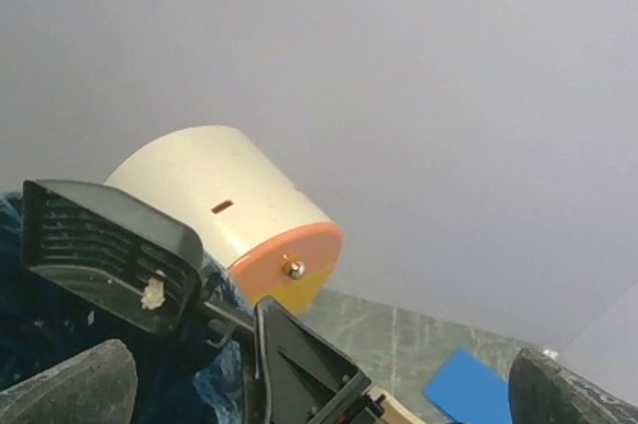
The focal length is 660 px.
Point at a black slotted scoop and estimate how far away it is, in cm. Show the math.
Pixel: (123, 255)
Edges: (22, 202), (200, 297)
Span in pixels = sqrt((200 - 22)^2 + (297 - 202)^2) = 202 px
Real span: about 11.5 cm
Depth = focal length * real span / span in pixels = 660 * 11.5 / 202 = 37.6 cm
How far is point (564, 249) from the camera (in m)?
1.053
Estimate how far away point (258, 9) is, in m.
0.711
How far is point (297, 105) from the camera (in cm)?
79.8
